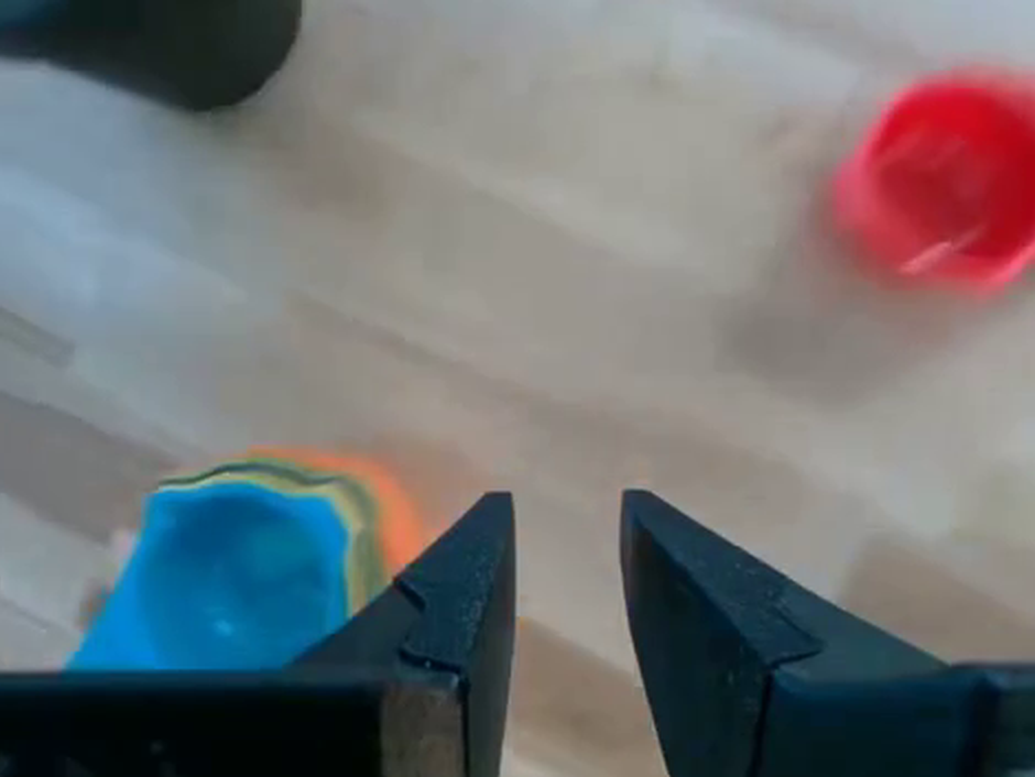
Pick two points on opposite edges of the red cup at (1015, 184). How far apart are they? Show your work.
Actual size: about 5.8 cm
Edge pixels: (1015, 78), (1015, 278)
Size in pixels = 278 - 78 = 200 px
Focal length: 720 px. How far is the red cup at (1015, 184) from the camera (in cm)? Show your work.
Depth = focal length * actual size / size in pixels = 720 * 5.8 / 200 = 20.9 cm
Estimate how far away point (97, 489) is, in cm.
28.2
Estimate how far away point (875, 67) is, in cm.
23.8
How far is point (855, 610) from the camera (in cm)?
23.5
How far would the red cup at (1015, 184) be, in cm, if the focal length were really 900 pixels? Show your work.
Depth = focal length * actual size / size in pixels = 900 * 5.8 / 200 = 26.1 cm
